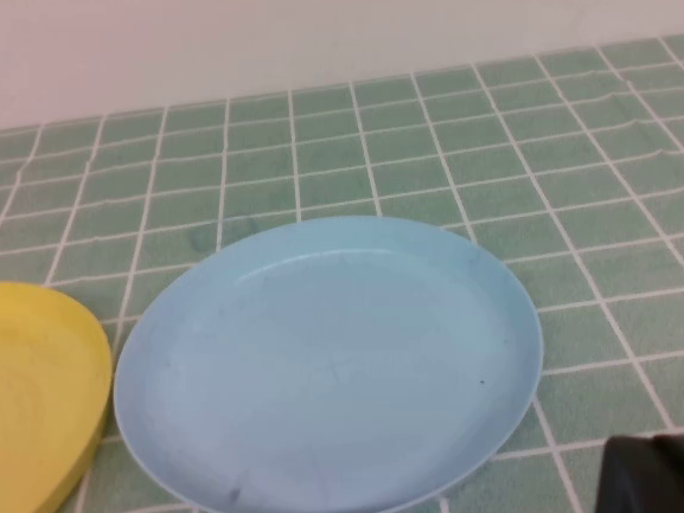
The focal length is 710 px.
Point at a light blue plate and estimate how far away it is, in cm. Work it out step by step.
Location: (328, 366)
Endpoints: (115, 407), (542, 336)
Apparent size = √((542 − 115)² + (407 − 336)²) = 433 px
Physical size ≈ 19.0 cm
Distance from the camera = focal length × physical size ÷ apparent size = 710 × 19.0 ÷ 433 = 31.2 cm
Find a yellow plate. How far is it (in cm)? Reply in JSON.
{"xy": [38, 410], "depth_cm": 33.1}
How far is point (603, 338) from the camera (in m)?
0.336
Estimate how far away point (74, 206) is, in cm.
44.9
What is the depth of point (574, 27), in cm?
53.2
